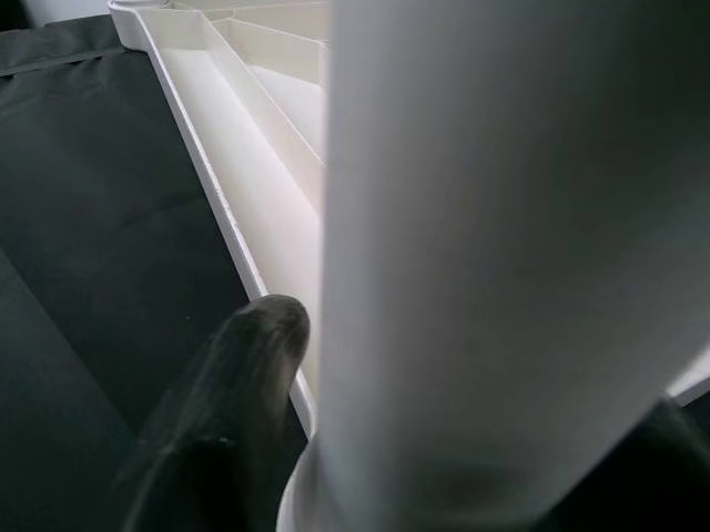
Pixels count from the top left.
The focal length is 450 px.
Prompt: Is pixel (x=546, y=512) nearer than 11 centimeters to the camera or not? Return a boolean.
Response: True

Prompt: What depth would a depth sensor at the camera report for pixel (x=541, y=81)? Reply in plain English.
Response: That's 4 centimeters.

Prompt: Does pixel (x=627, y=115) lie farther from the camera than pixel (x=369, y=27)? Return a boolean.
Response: False

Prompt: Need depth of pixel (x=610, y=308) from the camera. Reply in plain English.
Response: Somewhere near 6 centimeters.

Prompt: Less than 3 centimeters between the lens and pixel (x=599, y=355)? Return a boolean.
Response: False

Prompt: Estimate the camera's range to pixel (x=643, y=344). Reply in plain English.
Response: Around 6 centimeters.

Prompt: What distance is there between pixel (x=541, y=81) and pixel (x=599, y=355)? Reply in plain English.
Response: Straight line: 4 centimeters.

